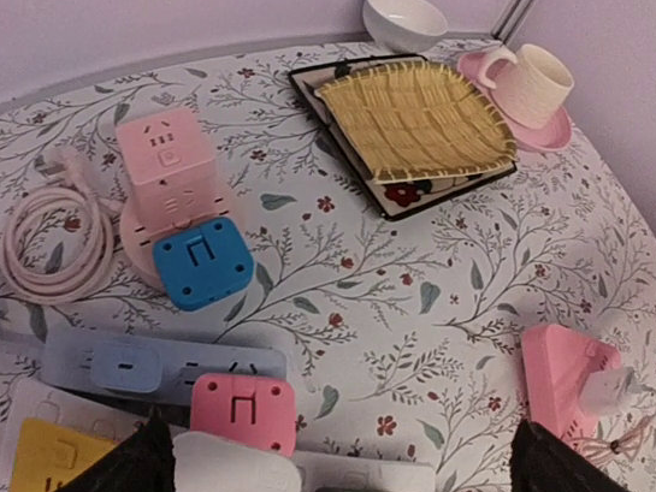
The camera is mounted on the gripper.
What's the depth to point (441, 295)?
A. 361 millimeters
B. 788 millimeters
A. 361 millimeters
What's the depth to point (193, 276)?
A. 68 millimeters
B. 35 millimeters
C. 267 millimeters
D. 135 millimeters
C. 267 millimeters
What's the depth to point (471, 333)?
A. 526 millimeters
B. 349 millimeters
B. 349 millimeters
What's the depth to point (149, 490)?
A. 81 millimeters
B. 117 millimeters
A. 81 millimeters
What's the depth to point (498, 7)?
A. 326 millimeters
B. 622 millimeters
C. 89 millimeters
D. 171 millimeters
B. 622 millimeters
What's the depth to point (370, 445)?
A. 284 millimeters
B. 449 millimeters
A. 284 millimeters
